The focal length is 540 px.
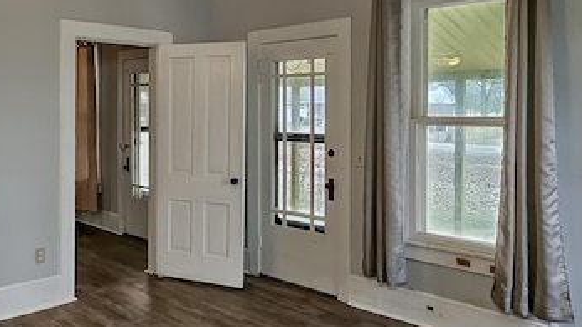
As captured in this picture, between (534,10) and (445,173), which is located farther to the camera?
(445,173)

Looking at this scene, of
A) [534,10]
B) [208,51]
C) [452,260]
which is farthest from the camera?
[208,51]

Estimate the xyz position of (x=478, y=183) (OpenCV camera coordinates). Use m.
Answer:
(1.24, 0.12, 3.87)

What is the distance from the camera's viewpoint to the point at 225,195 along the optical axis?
4.71m

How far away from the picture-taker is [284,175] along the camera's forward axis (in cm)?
487

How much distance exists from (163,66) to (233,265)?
1.86 meters

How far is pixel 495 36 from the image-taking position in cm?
368

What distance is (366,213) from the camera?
4137 mm

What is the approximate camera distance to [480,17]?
375 cm

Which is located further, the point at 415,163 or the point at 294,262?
the point at 294,262

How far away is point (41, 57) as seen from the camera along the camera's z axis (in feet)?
12.9

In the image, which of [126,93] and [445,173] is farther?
[126,93]

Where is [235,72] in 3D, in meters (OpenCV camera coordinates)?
(-0.48, -0.78, 4.62)

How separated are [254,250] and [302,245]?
54cm

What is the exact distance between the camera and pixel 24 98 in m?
3.86

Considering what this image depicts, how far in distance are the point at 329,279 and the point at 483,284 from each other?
1241 millimetres

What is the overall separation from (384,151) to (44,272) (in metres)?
2.72

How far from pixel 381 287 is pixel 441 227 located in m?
0.65

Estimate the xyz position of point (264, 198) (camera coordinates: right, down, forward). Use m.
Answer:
(-0.26, 0.31, 4.99)

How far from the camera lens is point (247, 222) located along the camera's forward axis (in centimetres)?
509

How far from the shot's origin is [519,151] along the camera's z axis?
11.1ft

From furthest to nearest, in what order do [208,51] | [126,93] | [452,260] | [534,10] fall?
[126,93] > [208,51] > [452,260] > [534,10]

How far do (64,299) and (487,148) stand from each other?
10.8ft
